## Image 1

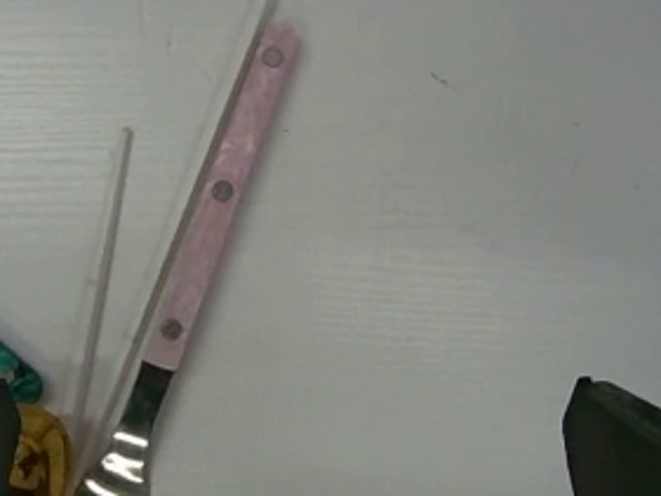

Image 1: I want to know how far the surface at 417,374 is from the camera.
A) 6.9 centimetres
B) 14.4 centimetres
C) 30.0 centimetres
C) 30.0 centimetres
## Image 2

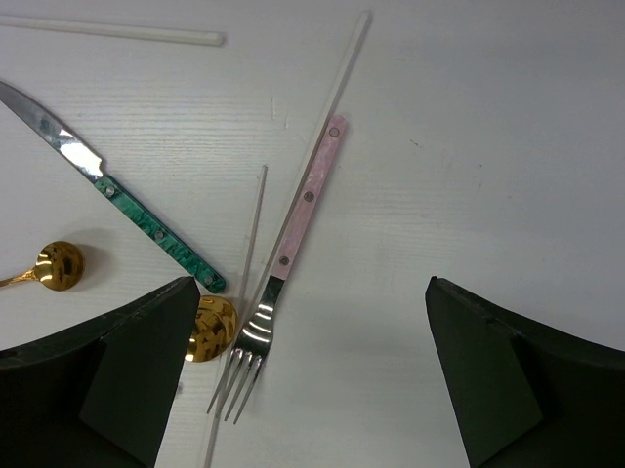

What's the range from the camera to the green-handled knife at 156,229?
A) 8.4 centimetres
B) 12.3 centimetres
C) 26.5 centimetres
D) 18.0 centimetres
C) 26.5 centimetres
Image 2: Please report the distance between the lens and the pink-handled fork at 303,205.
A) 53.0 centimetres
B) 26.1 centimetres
B) 26.1 centimetres
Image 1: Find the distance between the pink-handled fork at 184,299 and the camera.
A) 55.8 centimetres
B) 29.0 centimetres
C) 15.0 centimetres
B) 29.0 centimetres
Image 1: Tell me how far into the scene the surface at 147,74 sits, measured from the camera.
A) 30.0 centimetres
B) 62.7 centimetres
A) 30.0 centimetres
